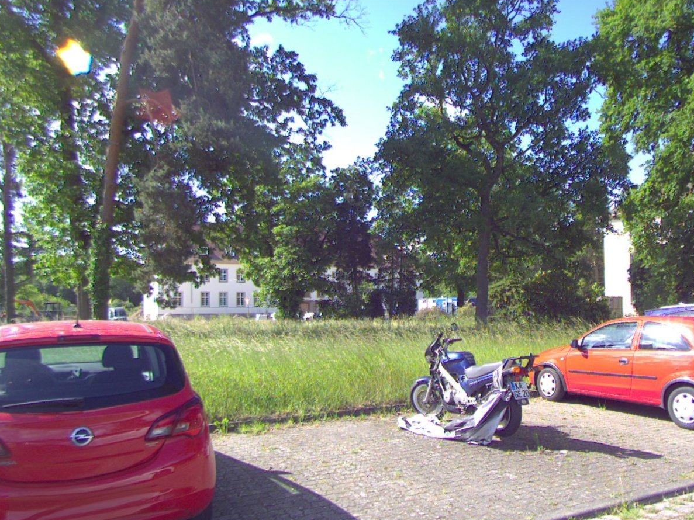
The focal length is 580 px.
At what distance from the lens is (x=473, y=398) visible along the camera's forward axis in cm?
679

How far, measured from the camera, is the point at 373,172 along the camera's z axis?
26372mm

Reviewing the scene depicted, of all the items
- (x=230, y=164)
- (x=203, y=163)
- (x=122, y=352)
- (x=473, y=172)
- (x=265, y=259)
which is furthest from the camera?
(x=265, y=259)

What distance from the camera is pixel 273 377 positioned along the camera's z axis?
9.24 m

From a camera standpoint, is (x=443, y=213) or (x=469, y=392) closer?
(x=469, y=392)

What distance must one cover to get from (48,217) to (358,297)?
94.3ft

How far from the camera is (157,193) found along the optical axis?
20.8 meters

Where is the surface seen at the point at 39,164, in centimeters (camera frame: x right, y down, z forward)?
(-1216, -361, 2392)

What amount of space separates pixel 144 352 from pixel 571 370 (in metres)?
7.07

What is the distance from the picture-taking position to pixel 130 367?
4036mm

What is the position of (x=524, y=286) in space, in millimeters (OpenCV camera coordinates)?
(11083, 1589, 35105)

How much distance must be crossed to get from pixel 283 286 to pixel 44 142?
24658 millimetres

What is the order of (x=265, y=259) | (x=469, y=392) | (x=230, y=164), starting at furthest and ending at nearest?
(x=265, y=259) > (x=230, y=164) > (x=469, y=392)

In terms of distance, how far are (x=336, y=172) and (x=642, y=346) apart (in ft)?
164

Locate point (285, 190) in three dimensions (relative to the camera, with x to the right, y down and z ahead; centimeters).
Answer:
(-551, -601, 5336)

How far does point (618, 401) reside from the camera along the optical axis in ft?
29.7

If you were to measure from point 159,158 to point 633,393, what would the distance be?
18.7 meters

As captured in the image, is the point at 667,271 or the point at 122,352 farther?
the point at 667,271

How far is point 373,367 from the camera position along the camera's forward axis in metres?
9.44

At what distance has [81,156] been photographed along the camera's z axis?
25.6 m

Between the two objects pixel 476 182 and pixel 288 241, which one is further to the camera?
pixel 288 241

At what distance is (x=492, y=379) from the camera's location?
6510mm

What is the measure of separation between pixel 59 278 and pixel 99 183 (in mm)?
4871
